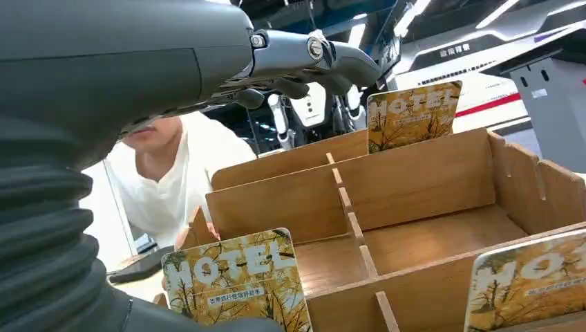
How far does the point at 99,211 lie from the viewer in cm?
54.6

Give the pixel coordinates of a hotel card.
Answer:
(235, 285)

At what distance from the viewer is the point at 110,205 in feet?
1.89
